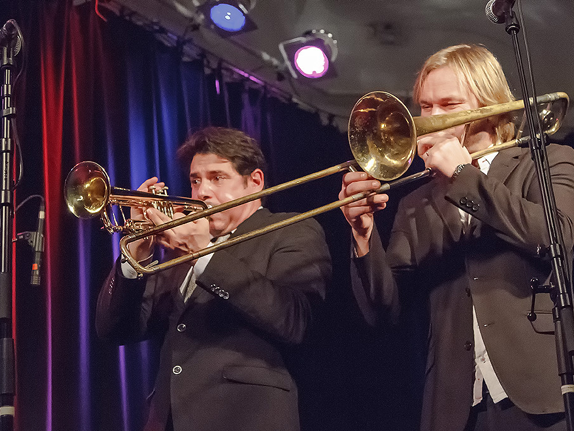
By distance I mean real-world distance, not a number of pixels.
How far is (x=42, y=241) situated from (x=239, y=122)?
1344 mm

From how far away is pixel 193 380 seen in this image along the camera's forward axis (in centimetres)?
256

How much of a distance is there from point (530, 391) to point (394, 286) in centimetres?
65

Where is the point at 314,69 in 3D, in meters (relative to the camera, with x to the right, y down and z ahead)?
(0.14, -0.76, 3.71)

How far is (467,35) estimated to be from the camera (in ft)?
11.5

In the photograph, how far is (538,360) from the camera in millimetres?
2119

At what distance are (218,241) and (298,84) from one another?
1.21 m

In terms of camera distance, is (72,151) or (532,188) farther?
(72,151)

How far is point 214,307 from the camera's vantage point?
2673mm

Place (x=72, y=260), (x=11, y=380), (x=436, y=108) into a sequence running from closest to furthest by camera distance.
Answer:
(x=11, y=380) → (x=436, y=108) → (x=72, y=260)

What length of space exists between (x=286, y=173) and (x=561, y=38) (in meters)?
1.46

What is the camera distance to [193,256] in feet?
8.38

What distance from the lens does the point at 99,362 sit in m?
3.30

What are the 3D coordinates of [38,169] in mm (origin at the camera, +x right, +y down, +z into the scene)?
(-1188, -220, 3412)

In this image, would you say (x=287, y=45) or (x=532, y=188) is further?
(x=287, y=45)

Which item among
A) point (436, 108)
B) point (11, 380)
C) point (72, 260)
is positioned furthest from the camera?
point (72, 260)

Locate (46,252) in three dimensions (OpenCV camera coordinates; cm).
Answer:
(-112, 17, 334)

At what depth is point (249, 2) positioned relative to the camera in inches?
146

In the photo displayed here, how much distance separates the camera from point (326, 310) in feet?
10.8

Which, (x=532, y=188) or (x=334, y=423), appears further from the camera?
(x=334, y=423)

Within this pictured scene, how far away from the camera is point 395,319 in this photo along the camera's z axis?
2.62m

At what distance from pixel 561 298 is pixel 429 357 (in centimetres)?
61

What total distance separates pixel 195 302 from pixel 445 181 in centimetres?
102
